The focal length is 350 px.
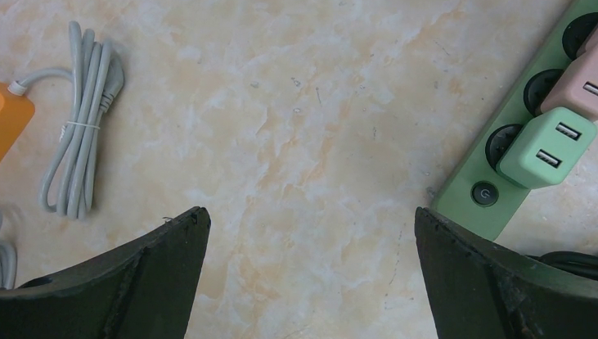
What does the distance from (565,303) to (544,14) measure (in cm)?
28.3

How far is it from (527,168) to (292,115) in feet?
0.597

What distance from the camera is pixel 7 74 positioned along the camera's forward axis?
0.397 meters

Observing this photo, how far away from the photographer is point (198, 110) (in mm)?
331

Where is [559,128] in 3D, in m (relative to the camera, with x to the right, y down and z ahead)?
(0.142, -0.022, 0.186)

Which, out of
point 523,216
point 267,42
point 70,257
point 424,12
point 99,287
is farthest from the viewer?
point 70,257

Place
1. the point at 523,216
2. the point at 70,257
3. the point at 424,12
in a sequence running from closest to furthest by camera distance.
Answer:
the point at 523,216
the point at 424,12
the point at 70,257

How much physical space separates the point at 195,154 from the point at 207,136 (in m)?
0.020

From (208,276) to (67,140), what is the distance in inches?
6.87

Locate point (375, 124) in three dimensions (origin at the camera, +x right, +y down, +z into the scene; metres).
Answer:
(0.063, -0.036, 0.287)

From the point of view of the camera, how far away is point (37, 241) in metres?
0.364

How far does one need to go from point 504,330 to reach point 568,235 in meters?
0.218

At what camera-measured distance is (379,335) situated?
0.270 metres

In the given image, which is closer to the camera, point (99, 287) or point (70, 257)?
point (99, 287)

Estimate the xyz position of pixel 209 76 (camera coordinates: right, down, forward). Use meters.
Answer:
(-0.083, -0.086, 0.331)

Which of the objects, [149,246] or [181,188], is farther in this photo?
[181,188]

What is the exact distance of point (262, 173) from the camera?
30.8cm

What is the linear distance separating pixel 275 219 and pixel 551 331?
246 millimetres

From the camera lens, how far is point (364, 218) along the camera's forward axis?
0.282 meters

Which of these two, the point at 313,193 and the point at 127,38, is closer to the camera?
the point at 313,193

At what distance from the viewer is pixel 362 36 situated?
0.297 metres

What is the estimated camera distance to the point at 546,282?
7.3cm

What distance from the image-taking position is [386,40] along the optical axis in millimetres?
291
